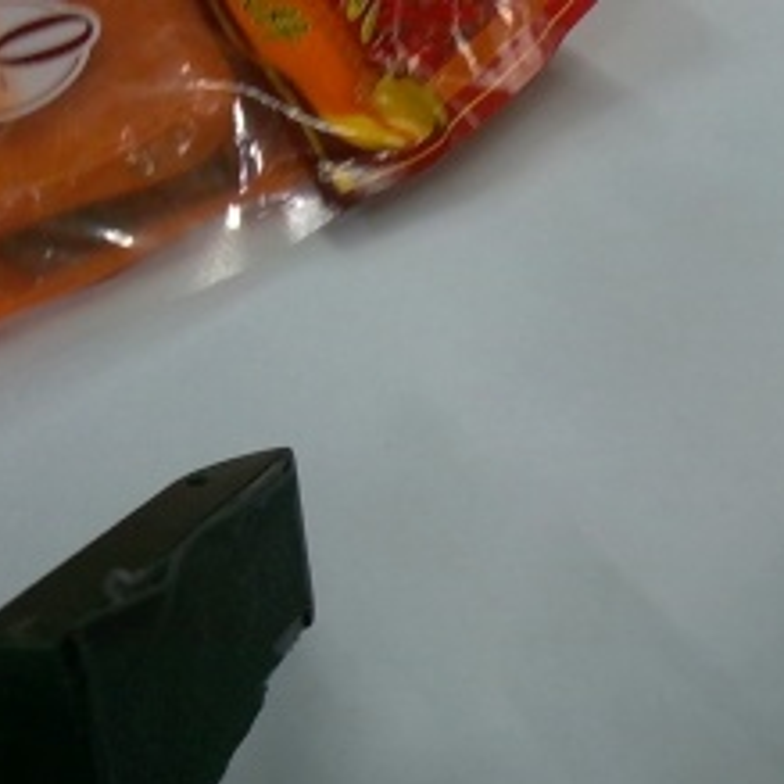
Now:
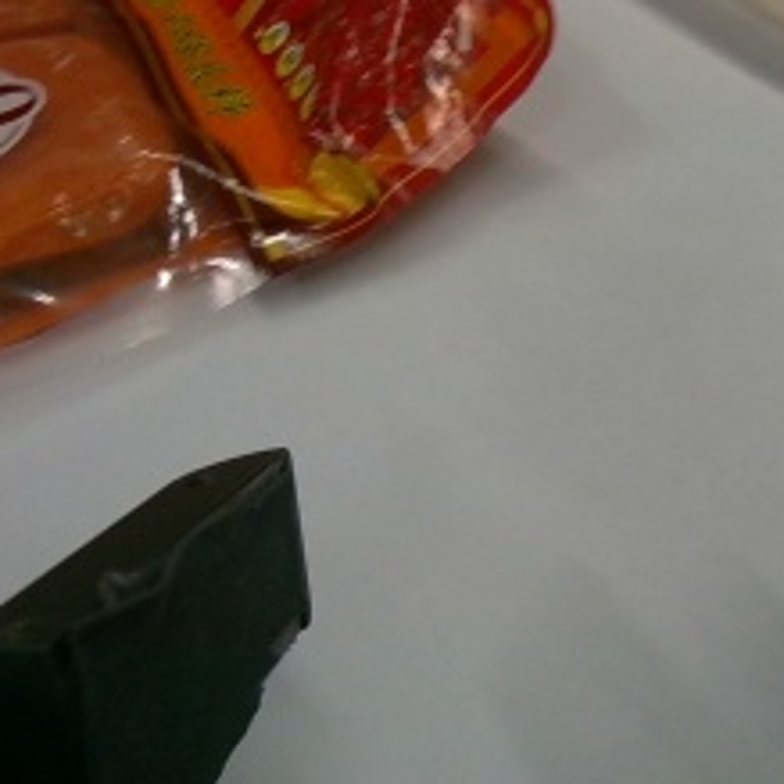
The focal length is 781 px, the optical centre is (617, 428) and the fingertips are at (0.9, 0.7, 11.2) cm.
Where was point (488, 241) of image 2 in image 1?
[559, 168]
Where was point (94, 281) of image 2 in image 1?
[166, 218]
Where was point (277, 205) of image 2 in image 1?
[342, 135]
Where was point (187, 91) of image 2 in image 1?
[241, 15]
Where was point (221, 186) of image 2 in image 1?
[284, 116]
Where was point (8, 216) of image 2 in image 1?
[76, 154]
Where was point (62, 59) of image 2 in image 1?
out of view
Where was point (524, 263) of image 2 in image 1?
[597, 190]
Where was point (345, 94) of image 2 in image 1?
[407, 13]
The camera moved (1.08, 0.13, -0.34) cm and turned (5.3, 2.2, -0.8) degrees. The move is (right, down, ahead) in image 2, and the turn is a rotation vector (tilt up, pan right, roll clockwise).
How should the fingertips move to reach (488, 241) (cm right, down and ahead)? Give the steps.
In image 1: (559, 168)
Lens distortion: small
Without the rotation = (559, 168) rotated by (-5.3, -2.2, 0.8) degrees = (534, 244)
Parallax in x = 534 − 488 = 46 px
Pixels from centre = 534 − 617 = -83 px
Depth = (focal length × move right − pixels from centre × move ahead) ÷ parallax = (781 × 1.08 − (-83) × (-0.34)) ÷ 46 = (843.48 − 28.22) ÷ 46 = 815.26 ÷ 46 = 17.7 cm
Right of the camera = (x − centre x) × depth ÷ focal length = (488 − 617) × 17.7 ÷ 781 = -2.9 cm
Down from the camera = (y − centre y) × depth ÷ focal length = (241 − 428) × 17.7 ÷ 781 = -4.2 cm
From the fingertips = (right, down, depth) − fingertips = (-2.9, -4.2, 17.7) − (0.9, 0.7, 11.2) = (-3.8, -4.9, 6.5) cm
Between the fingers? no
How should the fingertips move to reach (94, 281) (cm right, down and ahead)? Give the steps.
In image 1: (166, 218)
Lens distortion: small
Without the rotation = (166, 218) rotated by (-5.3, -2.2, 0.8) degrees = (138, 283)
Parallax in x = 138 − 94 = 44 px
Pixels from centre = 138 − 617 = -479 px
Depth = (focal length × move right − pixels from centre × move ahead) ÷ parallax = (781 × 1.08 − (-479) × (-0.34)) ÷ 44 = (843.48 − 162.86) ÷ 44 = 680.62 ÷ 44 = 15.5 cm
Right of the camera = (x − centre x) × depth ÷ focal length = (94 − 617) × 15.5 ÷ 781 = -10.4 cm
Down from the camera = (y − centre y) × depth ÷ focal length = (281 − 428) × 15.5 ÷ 781 = -2.9 cm
From the fingertips = (right, down, depth) − fingertips = (-10.4, -2.9, 15.5) − (0.9, 0.7, 11.2) = (-11.3, -3.6, 4.3) cm
Between the fingers? no
